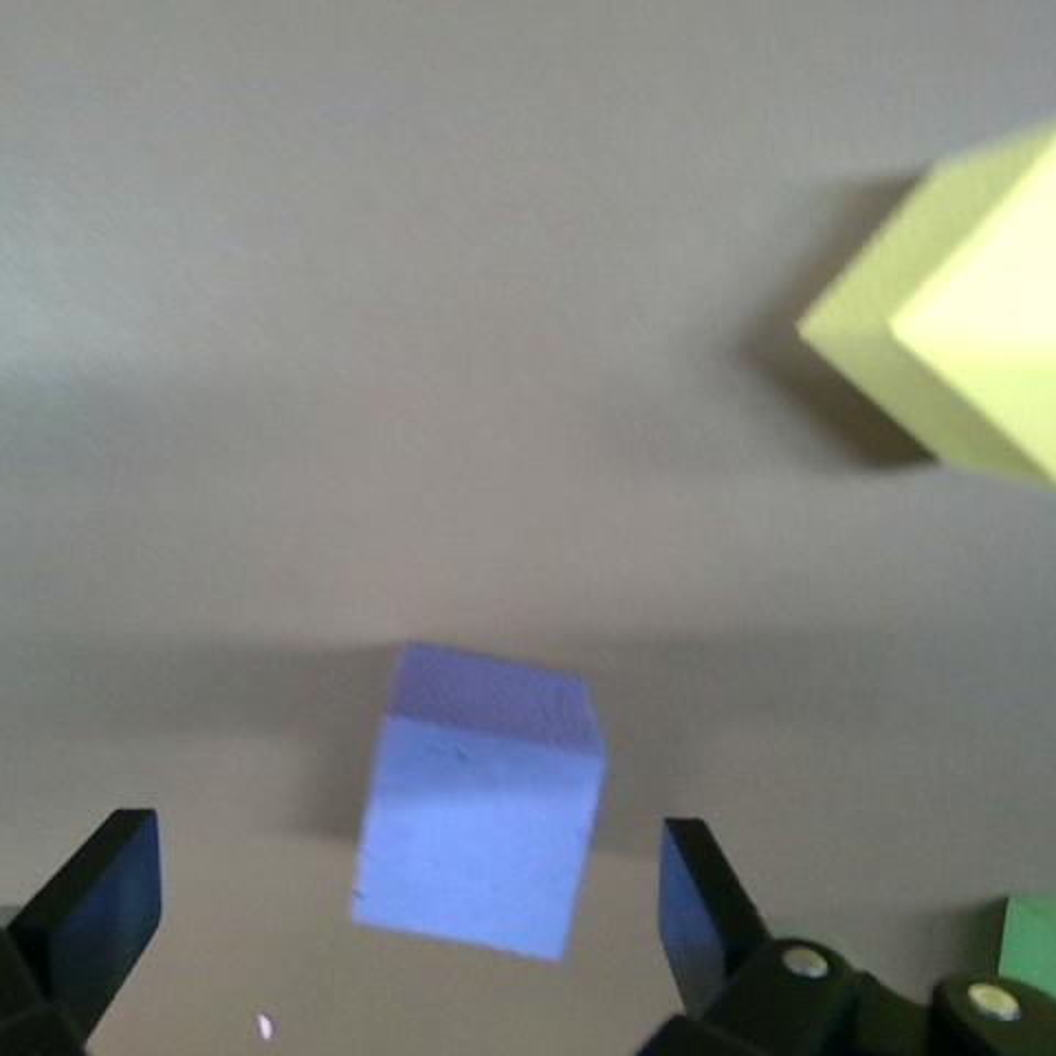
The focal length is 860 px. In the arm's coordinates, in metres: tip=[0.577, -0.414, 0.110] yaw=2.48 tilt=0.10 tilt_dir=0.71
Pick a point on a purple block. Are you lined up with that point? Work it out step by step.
Purple block: at (489, 760)
Where the gripper would land: (429, 736)
Gap right in the image ≈ 0.016 m
Gap up in the image ≈ -0.007 m
Image right, in the arm's axes = (cos(yaw), sin(yaw)) = (cos(2.48), sin(2.48)) = (-0.789, 0.614)
Image up, in the arm's axes = (-sin(yaw), cos(yaw)) = (-0.614, -0.789)
Move = gap right * image right + gap up * image up = 0.016 * (-0.789, 0.614) + (-0.007) * (-0.614, -0.789) = (-0.008, 0.015) m
New position = tip + move = (0.577, -0.414) + (-0.008, 0.015) = (0.569, -0.399) m
Distance to move = sqrt((-0.008)^2 + 0.015^2) = 0.017 m
Lined up (within 0.02 m)? 0.017 < 0.02, so yes
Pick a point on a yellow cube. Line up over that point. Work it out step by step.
Yellow cube: at (997, 313)
Where the gripper would land: (429, 736)
Gap right in the image ≈ 0.131 m
Gap up in the image ≈ 0.104 m
Image right, in the arm's axes = (cos(yaw), sin(yaw)) = (cos(2.48), sin(2.48)) = (-0.789, 0.614)
Image up, in the arm's axes = (-sin(yaw), cos(yaw)) = (-0.614, -0.789)
Move = gap right * image right + gap up * image up = 0.131 * (-0.789, 0.614) + 0.104 * (-0.614, -0.789) = (-0.167, -0.002) m
New position = tip + move = (0.577, -0.414) + (-0.167, -0.002) = (0.410, -0.416) m
Distance to move = sqrt((-0.167)^2 + (-0.002)^2) = 0.167 m
Lined up already (within 0.02 m)? 0.167 >= 0.02, so no
